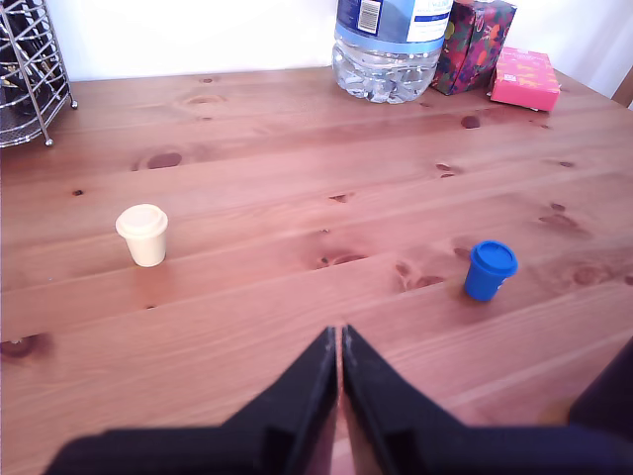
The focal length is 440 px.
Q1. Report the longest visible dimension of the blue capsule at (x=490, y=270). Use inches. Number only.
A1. 2.0

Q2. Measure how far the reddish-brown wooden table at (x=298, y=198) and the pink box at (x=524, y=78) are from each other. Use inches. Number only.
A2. 17.0

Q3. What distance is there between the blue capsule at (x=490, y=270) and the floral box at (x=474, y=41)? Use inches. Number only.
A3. 17.0

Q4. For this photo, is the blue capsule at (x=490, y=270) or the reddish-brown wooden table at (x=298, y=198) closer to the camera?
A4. blue capsule

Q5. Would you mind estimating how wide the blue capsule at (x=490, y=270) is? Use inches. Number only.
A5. 1.3

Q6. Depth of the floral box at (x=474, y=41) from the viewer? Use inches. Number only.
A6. 25.1

